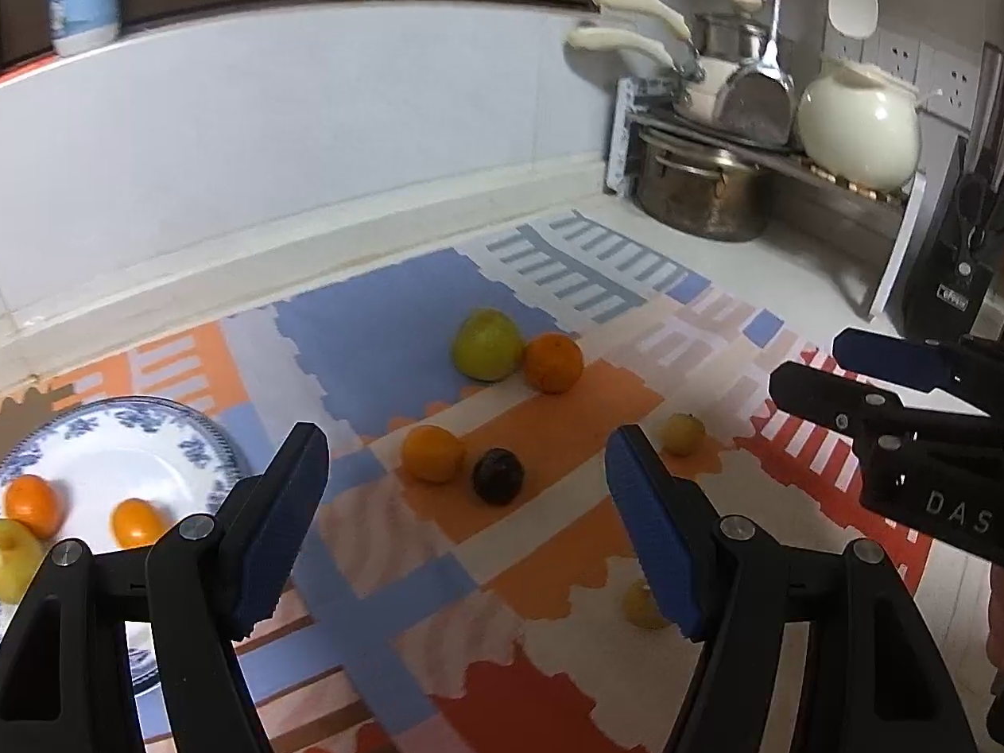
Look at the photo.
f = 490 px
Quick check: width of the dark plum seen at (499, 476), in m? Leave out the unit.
0.030
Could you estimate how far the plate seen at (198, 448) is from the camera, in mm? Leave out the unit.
255
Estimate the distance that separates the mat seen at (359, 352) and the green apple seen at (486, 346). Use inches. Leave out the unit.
4.0
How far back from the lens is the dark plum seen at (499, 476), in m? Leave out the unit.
0.241
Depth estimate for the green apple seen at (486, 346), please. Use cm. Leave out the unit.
31.0
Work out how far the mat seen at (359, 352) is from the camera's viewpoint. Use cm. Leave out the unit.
35.3
